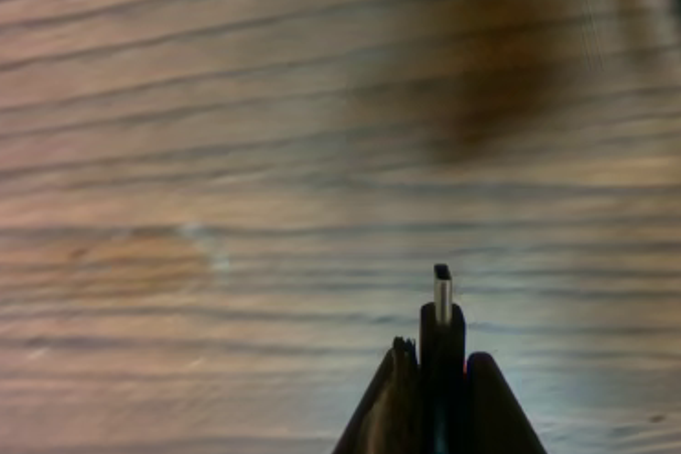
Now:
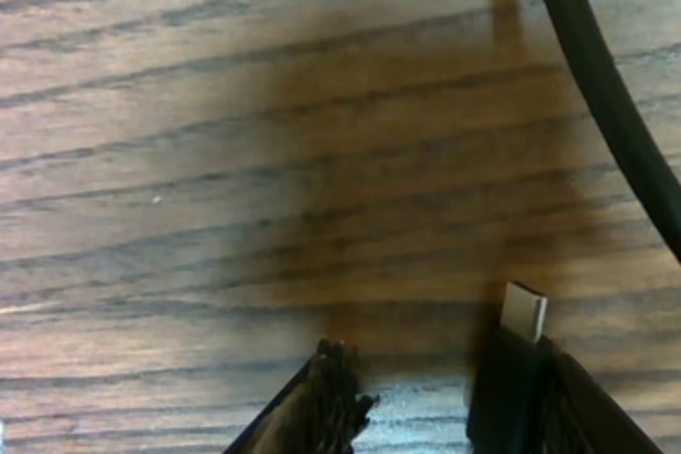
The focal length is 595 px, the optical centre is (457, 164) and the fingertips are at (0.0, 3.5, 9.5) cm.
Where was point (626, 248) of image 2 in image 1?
out of view
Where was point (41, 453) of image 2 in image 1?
[253, 281]
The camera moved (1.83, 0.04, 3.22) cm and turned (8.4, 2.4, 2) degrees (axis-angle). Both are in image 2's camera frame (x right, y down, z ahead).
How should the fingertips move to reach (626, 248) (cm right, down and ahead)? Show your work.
Match in image 1: out of view, so can't triangulate
Estimated depth ≈ 9.5 cm
Right of the camera = (x - centre x) · depth / focal length = (626 - 457) · 9.5 / 595 = 2.7 cm
Down from the camera = (y - centre y) · depth / focal length = (248 - 164) · 9.5 / 595 = 1.3 cm
From the fingertips = (right, down, depth) - fingertips = (2.7, 1.3, 9.5) - (0.0, 3.5, 9.5) = (2.7, -2.2, 0.0) cm
Between the fingers? no
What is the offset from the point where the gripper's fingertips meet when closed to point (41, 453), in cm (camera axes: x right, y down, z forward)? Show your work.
Match in image 1: (253, 281)
Lens distortion: small
Corrected for the turn = (253, 281) rotated by (-8.4, -2.4, -2) degrees = (221, 386)
Parallax in x = 221 - 41 = 180 px
Pixels from centre = 221 - 457 = -236 px
Depth = (focal length · move right - pixels from centre · move ahead) / parallax = (595 · 1.83 - (-236) · 3.22) / 180 = (1088.85 - (-759.92)) / 180 = 1848.77 / 180 = 10.3 cm
Right of the camera = (x - centre x) · depth / focal length = (41 - 457) · 10.3 / 595 = -7.2 cm
Down from the camera = (y - centre y) · depth / focal length = (453 - 164) · 10.3 / 595 = 5.0 cm
From the fingertips = (right, down, depth) - fingertips = (-7.2, 5.0, 10.3) - (0.0, 3.5, 9.5) = (-7.2, 1.5, 0.8) cm
Between the fingers? no
